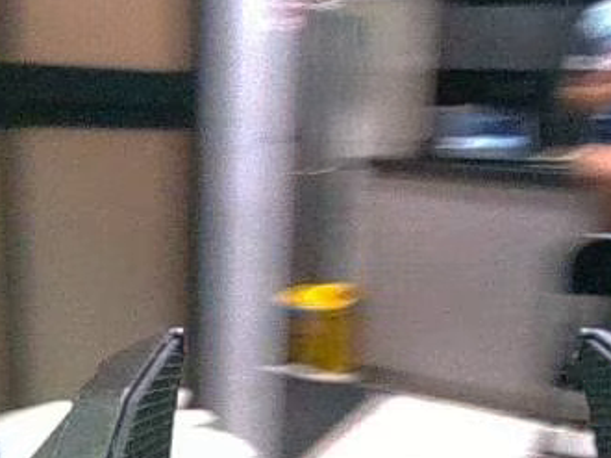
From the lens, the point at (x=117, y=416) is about 8 cm away.
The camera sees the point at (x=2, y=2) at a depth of 86 cm.
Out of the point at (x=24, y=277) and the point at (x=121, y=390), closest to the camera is the point at (x=121, y=390).
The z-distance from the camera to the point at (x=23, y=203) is 88 cm.
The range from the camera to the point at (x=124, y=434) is 8 cm.
